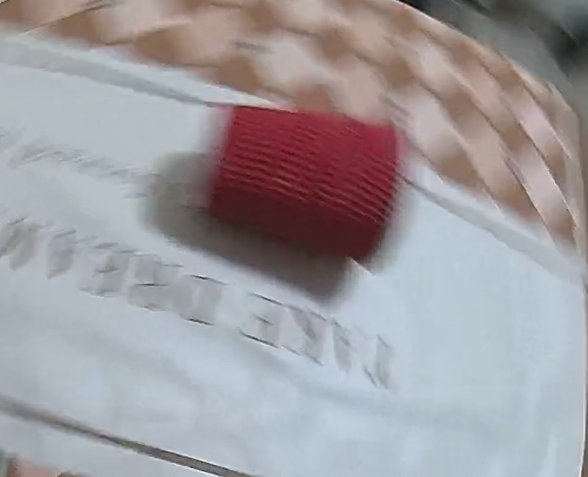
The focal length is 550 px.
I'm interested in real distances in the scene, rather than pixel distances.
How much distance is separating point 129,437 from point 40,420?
4.4 centimetres

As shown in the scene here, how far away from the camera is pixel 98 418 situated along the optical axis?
237mm

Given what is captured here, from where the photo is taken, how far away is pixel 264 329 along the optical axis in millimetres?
287

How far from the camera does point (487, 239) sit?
0.38 meters

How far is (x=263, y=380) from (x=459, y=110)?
285 millimetres

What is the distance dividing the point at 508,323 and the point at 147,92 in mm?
277

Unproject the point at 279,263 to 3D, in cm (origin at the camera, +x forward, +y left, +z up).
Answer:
(30.8, 0.8, -1.4)

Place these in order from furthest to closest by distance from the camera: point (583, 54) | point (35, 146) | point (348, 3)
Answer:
point (583, 54) > point (348, 3) > point (35, 146)

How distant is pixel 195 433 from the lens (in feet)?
0.82

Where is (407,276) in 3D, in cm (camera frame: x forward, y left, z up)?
(33.6, -6.9, -2.2)

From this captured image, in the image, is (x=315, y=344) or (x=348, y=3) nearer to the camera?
(x=315, y=344)

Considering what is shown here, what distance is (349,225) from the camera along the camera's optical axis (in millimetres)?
288

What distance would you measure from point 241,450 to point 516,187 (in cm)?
30.1

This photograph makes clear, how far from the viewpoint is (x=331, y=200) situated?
28.0 centimetres

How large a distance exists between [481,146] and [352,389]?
240 millimetres

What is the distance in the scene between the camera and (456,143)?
0.41 m

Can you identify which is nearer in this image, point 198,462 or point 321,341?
point 198,462

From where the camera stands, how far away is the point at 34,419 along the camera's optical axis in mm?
226

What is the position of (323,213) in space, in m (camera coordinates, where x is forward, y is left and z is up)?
(0.285, -0.015, 0.013)

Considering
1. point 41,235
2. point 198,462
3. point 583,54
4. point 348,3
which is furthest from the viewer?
point 583,54

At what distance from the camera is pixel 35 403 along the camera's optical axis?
230 millimetres

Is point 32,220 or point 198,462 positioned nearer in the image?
point 198,462

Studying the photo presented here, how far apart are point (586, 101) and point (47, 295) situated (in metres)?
2.32
